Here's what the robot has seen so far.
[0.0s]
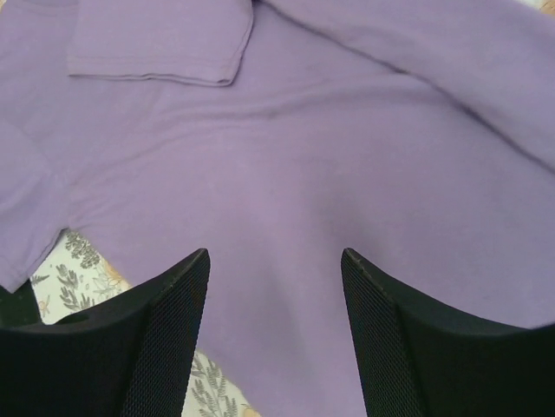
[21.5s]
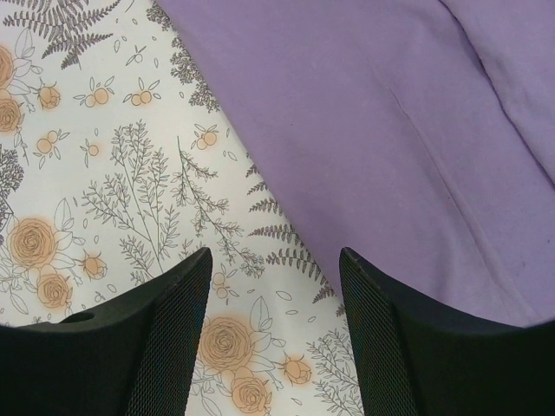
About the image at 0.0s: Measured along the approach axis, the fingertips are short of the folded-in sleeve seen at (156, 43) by 255 mm.
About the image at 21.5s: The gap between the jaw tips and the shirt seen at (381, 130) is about 144 mm.
